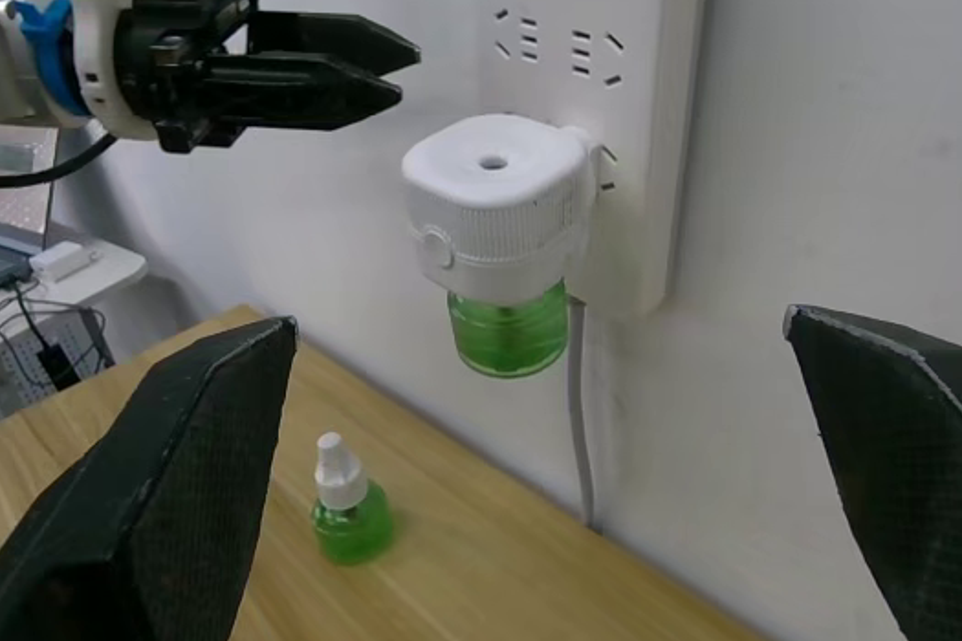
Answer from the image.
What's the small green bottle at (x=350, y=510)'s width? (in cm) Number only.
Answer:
3.6
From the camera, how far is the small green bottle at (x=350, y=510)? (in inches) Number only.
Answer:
15.0
